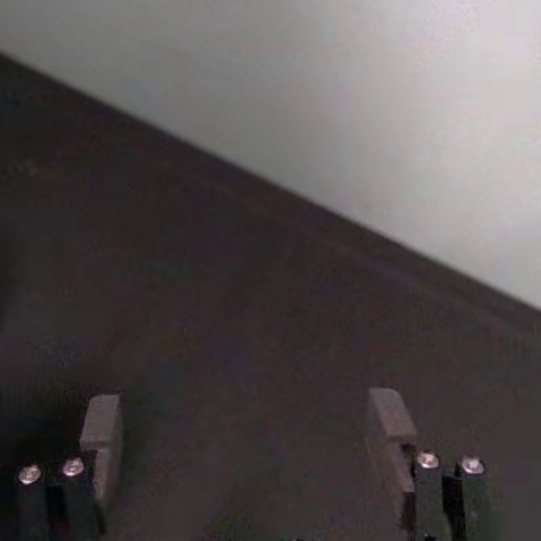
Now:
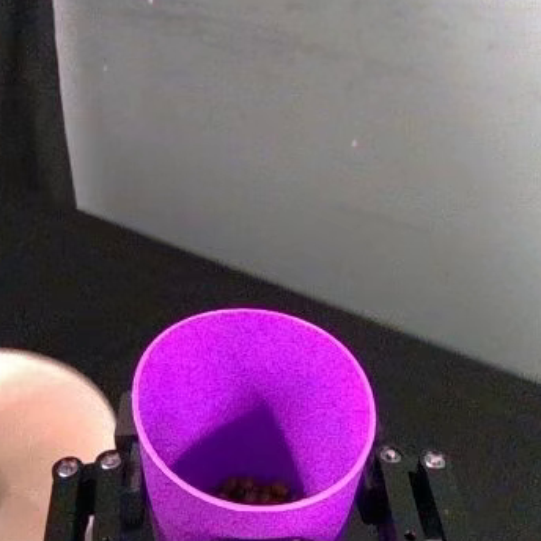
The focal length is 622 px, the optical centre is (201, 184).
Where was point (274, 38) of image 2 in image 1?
out of view
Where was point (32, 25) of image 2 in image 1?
out of view
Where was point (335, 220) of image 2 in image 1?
[150, 58]
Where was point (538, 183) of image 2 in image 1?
[341, 40]
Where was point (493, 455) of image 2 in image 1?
[240, 241]
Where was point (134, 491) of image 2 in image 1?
on the gripper
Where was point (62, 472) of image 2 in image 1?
on the gripper
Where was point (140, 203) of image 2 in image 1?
out of view
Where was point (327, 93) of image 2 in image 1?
out of view
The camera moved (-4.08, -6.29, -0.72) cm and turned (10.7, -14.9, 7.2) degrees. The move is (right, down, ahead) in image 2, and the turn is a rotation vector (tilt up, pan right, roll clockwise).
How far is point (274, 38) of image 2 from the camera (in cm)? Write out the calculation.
Same point in image 1: out of view, so can't triangulate
Depth by eye ≈ 77.5 cm
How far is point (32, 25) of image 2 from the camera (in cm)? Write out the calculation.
Same point in image 1: out of view, so can't triangulate
Depth by eye ≈ 86.9 cm
